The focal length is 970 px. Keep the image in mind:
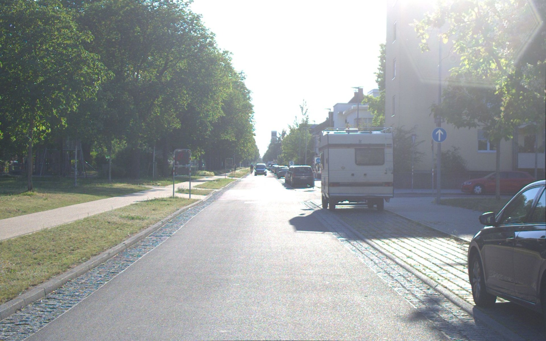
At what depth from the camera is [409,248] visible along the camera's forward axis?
19134mm

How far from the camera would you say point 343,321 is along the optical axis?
9.68 m

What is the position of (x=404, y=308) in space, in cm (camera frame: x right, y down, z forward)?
(149, 156, 1087)

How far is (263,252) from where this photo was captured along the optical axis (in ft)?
57.8

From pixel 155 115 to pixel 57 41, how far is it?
28194 mm

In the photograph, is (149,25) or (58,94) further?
(149,25)

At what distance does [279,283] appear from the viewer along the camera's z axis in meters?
12.8

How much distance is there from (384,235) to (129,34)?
133 feet

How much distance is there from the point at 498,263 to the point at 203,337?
319 cm

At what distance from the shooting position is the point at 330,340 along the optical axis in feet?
28.3

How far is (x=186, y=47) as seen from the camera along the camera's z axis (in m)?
63.4

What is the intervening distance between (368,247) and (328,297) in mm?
8170

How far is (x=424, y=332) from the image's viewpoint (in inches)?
364

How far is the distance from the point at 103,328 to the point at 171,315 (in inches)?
32.6

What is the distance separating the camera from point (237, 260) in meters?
16.0

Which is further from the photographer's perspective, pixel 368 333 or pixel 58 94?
pixel 58 94

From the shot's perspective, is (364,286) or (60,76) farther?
(60,76)

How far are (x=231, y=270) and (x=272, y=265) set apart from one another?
1.03m

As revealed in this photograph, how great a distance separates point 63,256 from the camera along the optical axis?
1601cm

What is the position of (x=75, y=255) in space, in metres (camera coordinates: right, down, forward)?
(-3.29, 1.48, 16.40)

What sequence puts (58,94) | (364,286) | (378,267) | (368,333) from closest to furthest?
(368,333) → (364,286) → (378,267) → (58,94)

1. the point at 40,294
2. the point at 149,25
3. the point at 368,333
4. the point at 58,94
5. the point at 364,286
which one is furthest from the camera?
the point at 149,25

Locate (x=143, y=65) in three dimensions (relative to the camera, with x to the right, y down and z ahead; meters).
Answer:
(-8.06, -6.37, 61.32)
